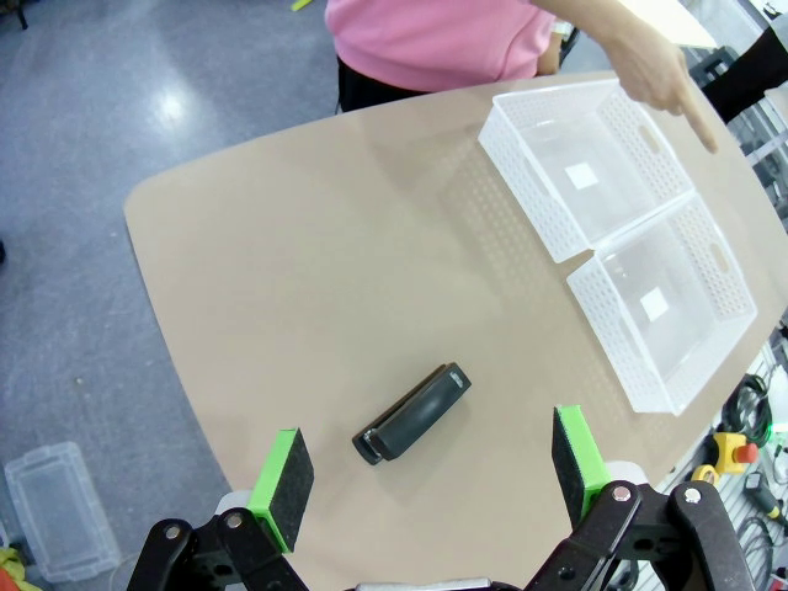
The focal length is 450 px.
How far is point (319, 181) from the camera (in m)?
0.476
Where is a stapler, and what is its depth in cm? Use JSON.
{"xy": [414, 427], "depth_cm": 37.3}
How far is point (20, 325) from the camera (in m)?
1.069
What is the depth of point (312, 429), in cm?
39.7
